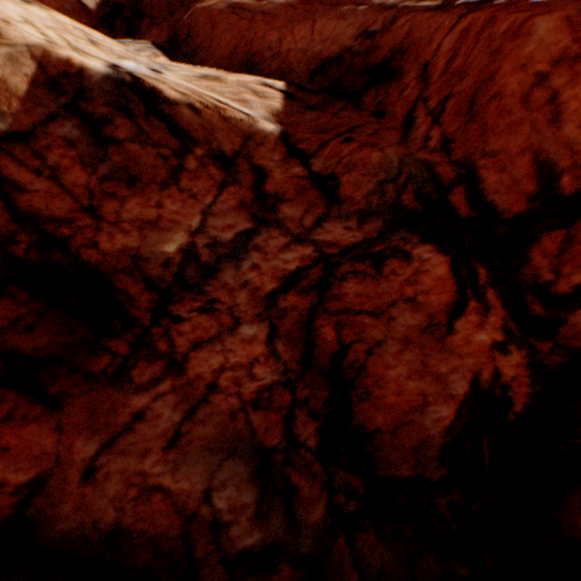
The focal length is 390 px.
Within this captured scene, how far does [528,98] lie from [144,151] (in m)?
4.55

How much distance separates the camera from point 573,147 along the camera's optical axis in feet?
14.6

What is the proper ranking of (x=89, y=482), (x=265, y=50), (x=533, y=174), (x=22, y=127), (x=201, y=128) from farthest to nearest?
(x=265, y=50), (x=201, y=128), (x=533, y=174), (x=22, y=127), (x=89, y=482)

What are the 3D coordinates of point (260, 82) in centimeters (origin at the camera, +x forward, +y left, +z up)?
(661, 53, 347)

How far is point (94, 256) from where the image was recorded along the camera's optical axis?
4452 mm

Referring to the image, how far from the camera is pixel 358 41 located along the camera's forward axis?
23.9 ft

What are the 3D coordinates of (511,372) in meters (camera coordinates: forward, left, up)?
(4.91, -2.73, -1.03)

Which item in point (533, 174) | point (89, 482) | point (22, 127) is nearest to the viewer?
point (89, 482)

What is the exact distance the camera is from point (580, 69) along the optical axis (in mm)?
4332

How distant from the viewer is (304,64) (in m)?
7.89

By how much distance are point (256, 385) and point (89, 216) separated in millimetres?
2784

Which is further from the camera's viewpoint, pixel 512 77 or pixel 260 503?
pixel 512 77

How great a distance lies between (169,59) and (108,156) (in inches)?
244

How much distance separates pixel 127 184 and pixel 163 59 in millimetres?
6236

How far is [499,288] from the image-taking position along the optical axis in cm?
499

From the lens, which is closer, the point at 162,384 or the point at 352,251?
the point at 162,384

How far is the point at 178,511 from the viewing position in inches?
156

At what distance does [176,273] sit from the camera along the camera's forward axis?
4782 millimetres

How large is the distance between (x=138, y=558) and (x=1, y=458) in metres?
1.76

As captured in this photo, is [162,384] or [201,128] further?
[201,128]

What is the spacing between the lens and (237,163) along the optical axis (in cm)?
528

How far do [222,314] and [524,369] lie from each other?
378 centimetres

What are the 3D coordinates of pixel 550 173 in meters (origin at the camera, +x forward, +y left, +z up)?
(4.61, -2.93, 1.32)
